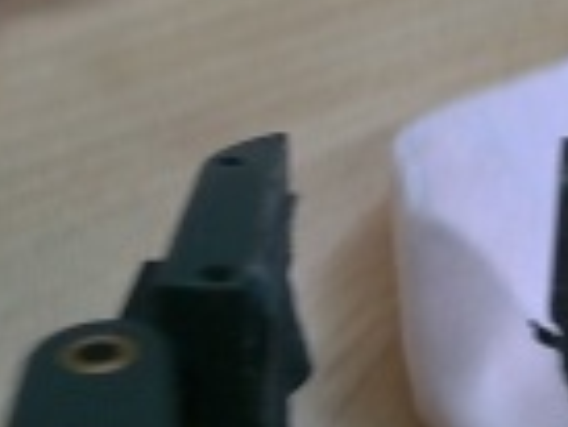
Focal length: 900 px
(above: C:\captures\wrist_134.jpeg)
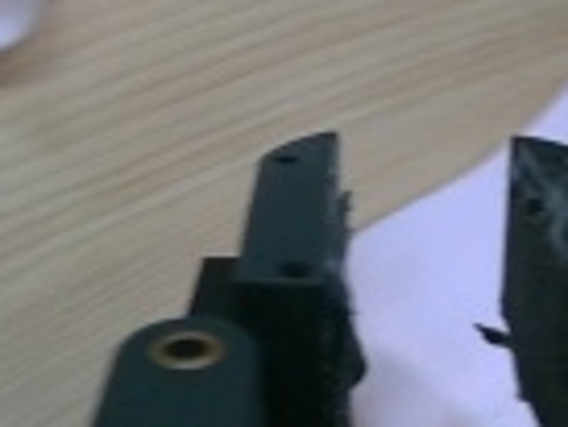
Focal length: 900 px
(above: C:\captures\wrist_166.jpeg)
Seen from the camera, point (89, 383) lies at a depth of 6.1 in.
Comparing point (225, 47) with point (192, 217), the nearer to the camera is point (192, 217).
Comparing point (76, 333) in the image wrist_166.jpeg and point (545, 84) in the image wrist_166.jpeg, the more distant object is point (545, 84) in the image wrist_166.jpeg.
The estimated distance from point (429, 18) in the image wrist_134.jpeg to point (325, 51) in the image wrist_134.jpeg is 1.1 in.
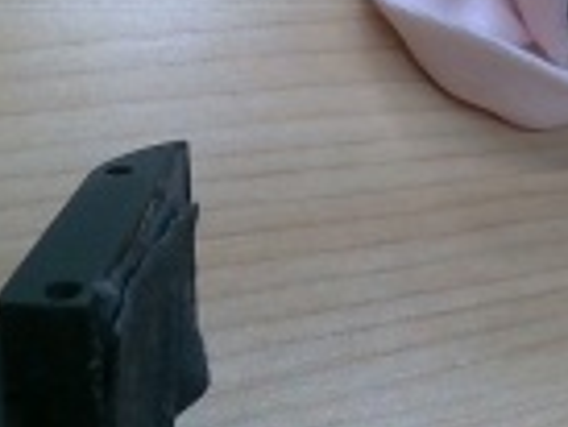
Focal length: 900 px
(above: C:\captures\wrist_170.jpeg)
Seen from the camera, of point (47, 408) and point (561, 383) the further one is point (561, 383).
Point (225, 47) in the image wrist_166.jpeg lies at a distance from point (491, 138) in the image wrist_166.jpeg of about 2.7 in.
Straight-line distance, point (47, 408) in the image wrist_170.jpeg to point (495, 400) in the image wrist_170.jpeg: 3.3 in.
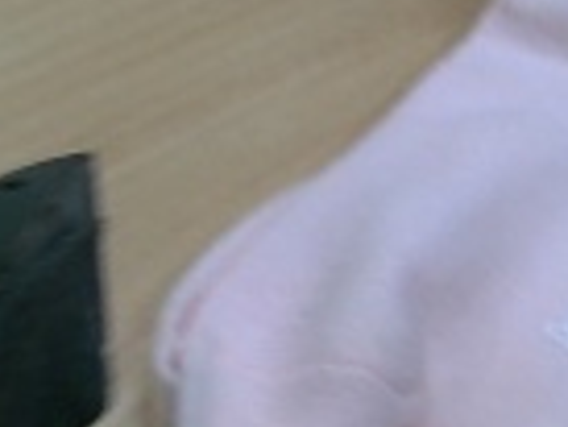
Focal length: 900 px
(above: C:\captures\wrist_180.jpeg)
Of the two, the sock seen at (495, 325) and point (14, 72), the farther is point (14, 72).
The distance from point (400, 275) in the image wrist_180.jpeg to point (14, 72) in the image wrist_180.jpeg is 3.6 in.
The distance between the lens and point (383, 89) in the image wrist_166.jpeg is 8.6 in.
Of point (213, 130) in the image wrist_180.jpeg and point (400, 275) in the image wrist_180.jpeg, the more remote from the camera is point (213, 130) in the image wrist_180.jpeg.
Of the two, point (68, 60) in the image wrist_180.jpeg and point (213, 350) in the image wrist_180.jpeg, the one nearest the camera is point (213, 350) in the image wrist_180.jpeg.
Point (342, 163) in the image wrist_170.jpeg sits 6.2 in from the camera.
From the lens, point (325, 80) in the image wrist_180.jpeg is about 7.8 in away.
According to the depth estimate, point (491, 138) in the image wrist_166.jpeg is 8.4 in from the camera.
